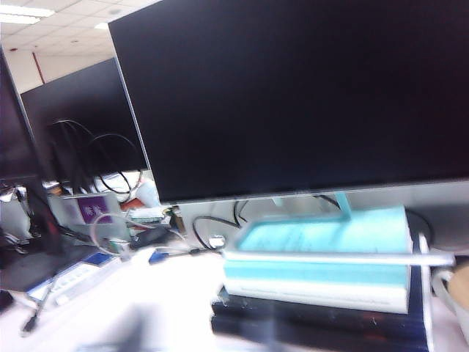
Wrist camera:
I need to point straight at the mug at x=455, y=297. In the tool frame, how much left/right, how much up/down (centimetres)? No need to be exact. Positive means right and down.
24, 22
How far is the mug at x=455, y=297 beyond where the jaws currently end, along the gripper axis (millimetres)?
182
